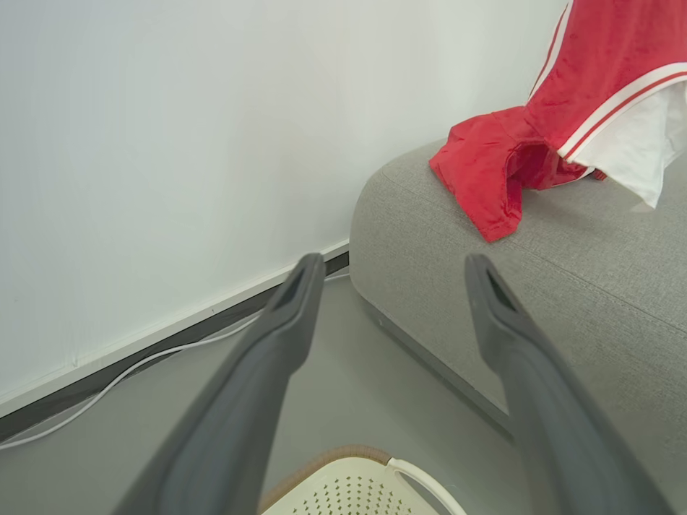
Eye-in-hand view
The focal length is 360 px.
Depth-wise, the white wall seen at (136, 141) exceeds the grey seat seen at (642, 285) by 13 cm.
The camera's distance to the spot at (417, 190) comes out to 44 cm.
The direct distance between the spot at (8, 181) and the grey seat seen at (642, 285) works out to 61 cm.
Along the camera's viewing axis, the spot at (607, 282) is 30 cm out.
